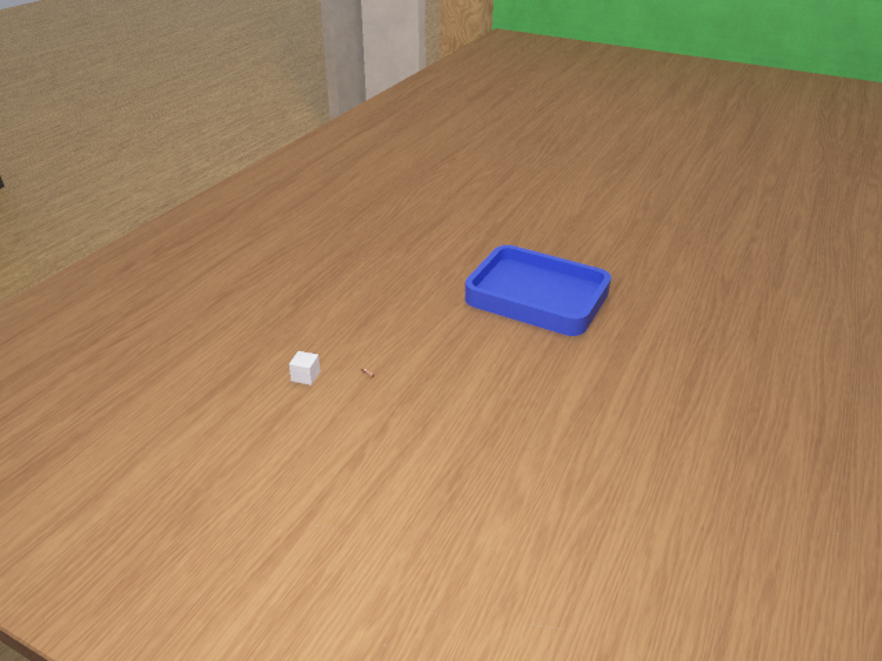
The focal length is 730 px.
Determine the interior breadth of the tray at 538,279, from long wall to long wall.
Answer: 10.9cm
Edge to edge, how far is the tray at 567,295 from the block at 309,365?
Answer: 21.5cm
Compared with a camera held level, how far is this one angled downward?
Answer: 36 degrees
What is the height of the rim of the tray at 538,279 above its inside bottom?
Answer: 1.7cm
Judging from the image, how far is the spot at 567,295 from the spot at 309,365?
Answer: 34.3cm
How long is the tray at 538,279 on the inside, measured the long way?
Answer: 14.4cm
